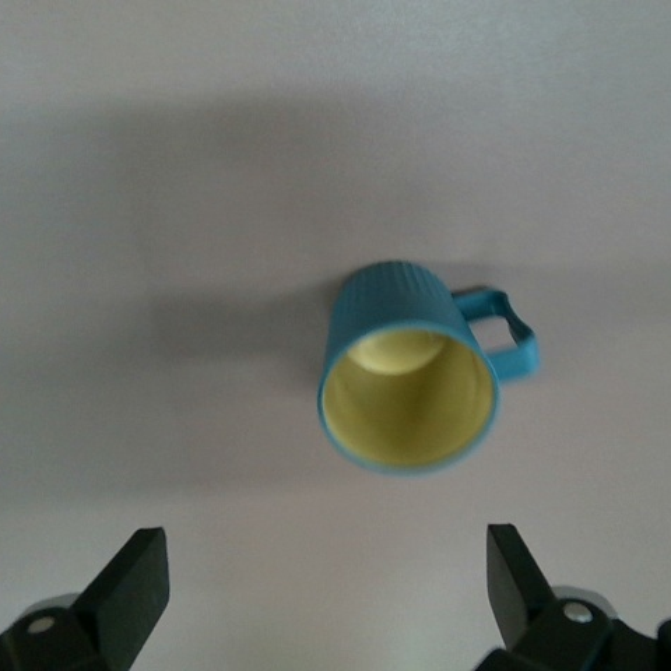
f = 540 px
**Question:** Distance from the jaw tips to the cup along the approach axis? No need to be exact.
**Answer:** about 16 cm

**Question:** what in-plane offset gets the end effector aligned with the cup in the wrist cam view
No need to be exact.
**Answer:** 4 cm right and 1 cm up

